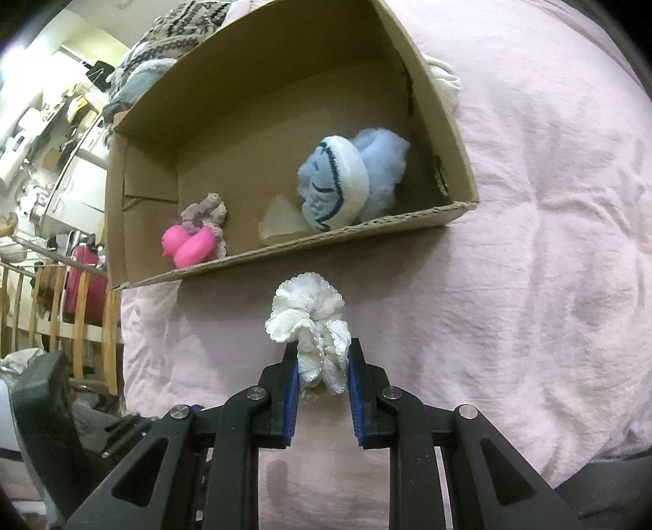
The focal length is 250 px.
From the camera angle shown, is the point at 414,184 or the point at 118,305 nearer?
the point at 414,184

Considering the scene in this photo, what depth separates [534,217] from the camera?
13.4 centimetres

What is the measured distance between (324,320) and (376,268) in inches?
2.53

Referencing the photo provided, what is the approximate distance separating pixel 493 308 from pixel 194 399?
263 mm

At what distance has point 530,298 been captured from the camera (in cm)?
11.2

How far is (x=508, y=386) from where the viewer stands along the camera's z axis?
10.3 cm

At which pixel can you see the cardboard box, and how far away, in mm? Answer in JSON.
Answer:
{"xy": [367, 228], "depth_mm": 95}

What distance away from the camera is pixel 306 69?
6.87 inches

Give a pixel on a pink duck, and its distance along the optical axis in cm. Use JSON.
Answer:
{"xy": [188, 247], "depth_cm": 19.4}

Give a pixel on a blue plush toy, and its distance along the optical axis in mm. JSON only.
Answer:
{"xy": [351, 179], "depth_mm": 119}

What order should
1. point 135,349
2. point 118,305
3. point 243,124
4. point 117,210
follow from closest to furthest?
point 117,210 < point 243,124 < point 135,349 < point 118,305

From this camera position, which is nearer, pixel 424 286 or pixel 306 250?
pixel 424 286

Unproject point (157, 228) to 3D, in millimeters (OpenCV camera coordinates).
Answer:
(-189, -62, 235)

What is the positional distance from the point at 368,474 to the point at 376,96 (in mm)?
281

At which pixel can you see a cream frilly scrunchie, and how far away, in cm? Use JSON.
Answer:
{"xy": [310, 318], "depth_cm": 11.3}

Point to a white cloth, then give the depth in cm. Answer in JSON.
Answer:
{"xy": [444, 82], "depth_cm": 14.9}

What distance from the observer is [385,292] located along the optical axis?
158 mm

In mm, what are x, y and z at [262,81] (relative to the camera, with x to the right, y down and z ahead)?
(-61, -197, 182)

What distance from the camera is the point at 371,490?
0.357ft

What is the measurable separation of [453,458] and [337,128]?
0.229m

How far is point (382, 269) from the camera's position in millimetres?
163

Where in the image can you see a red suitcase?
(95, 297)

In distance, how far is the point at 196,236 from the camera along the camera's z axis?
200mm
